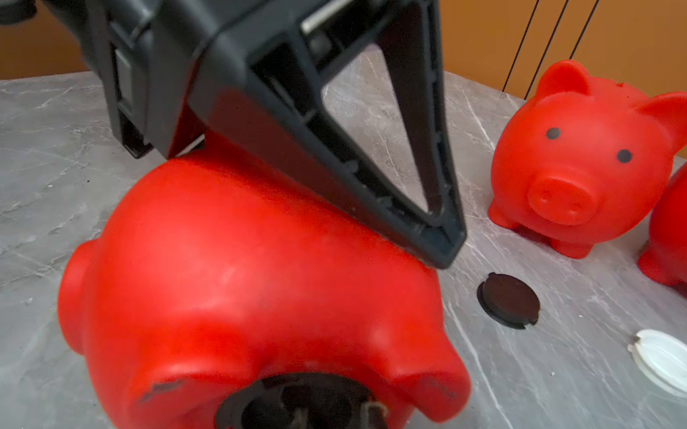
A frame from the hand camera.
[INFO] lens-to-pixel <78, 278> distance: 0.093 m
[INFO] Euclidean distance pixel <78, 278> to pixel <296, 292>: 0.066 m
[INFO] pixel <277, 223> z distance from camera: 0.079 m
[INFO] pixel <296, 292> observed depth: 0.075 m
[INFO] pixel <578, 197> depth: 0.203 m
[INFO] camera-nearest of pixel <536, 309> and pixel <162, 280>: pixel <162, 280>
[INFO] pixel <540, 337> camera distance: 0.192 m
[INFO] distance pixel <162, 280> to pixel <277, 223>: 0.027 m
